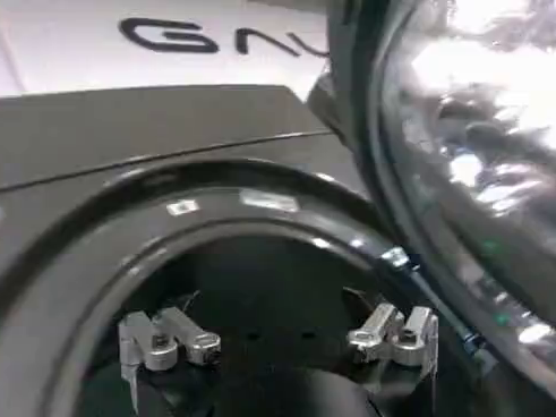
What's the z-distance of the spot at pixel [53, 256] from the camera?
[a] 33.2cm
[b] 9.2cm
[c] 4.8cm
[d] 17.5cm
a
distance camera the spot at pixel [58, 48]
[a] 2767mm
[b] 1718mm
b
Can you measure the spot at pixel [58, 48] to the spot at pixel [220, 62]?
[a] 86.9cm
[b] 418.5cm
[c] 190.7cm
a
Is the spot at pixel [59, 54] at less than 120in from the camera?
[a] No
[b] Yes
b
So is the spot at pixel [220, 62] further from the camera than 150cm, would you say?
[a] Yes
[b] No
a
